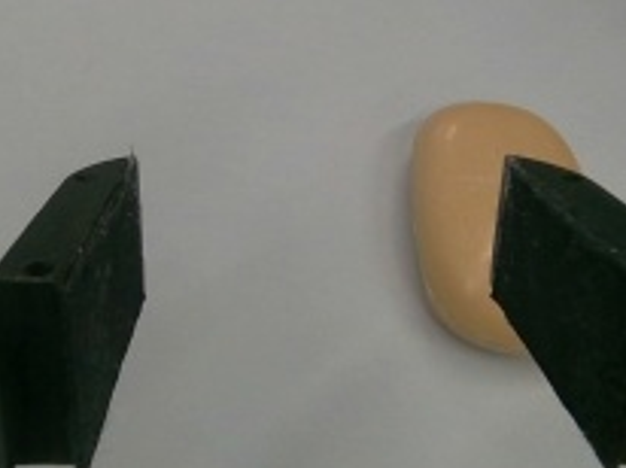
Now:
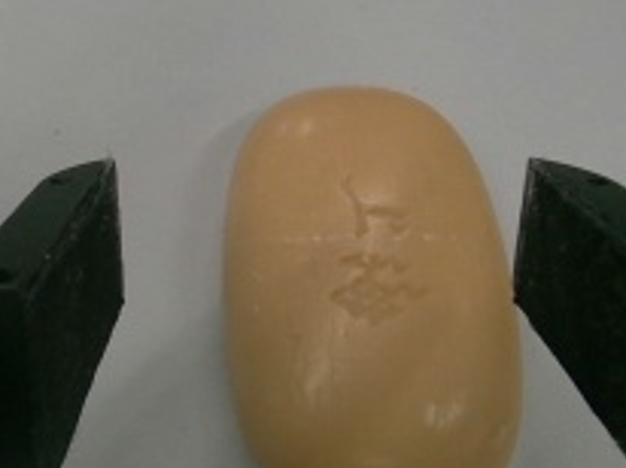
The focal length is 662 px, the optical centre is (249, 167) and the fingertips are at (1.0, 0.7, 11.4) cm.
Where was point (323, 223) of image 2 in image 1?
[459, 206]
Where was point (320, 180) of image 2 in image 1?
[457, 173]
